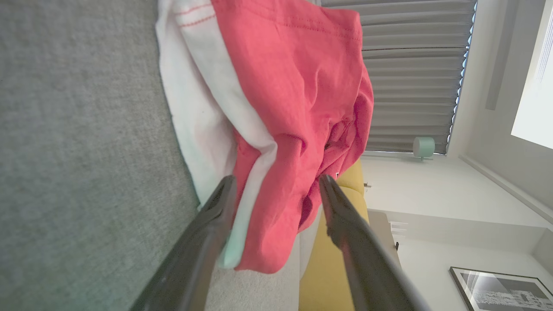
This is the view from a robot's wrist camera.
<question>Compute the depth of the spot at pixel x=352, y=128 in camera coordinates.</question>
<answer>223 mm.</answer>
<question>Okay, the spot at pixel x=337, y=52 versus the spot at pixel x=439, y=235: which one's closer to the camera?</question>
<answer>The spot at pixel x=337, y=52.</answer>
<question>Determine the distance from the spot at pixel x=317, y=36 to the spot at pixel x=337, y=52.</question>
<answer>21 mm.</answer>
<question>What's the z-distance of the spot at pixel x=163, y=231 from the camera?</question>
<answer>111 mm.</answer>
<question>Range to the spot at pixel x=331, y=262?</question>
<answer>971 mm.</answer>
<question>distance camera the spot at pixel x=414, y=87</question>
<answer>3088 mm.</answer>
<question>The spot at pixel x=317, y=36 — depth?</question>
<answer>141 mm.</answer>
